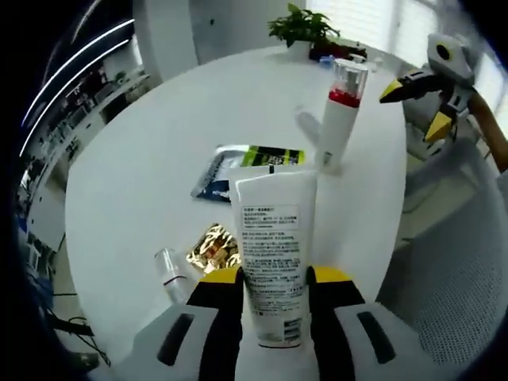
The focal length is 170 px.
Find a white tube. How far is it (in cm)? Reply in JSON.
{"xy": [272, 246], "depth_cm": 9.2}
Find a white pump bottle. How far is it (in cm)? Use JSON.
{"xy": [338, 117], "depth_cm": 16.9}
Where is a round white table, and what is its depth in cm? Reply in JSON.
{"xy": [143, 151], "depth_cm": 30.9}
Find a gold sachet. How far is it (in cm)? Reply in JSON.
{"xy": [213, 249], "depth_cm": 19.3}
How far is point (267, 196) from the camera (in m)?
0.088
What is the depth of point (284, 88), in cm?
43.6
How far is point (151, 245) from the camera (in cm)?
19.3
